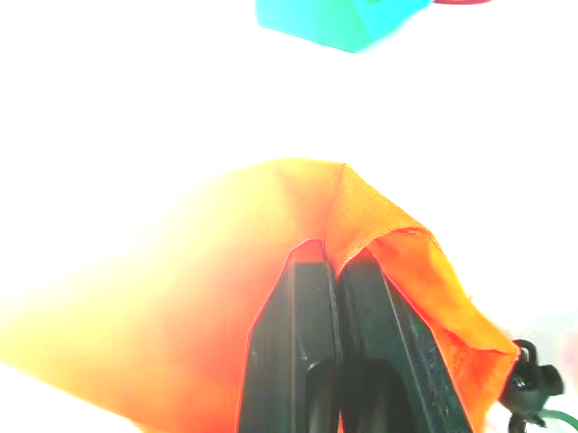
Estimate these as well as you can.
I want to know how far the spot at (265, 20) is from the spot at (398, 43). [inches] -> 6.0
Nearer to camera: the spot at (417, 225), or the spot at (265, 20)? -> spot at (417, 225)
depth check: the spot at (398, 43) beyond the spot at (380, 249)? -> yes
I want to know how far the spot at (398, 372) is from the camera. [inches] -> 2.3
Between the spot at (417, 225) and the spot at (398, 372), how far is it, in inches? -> 1.5
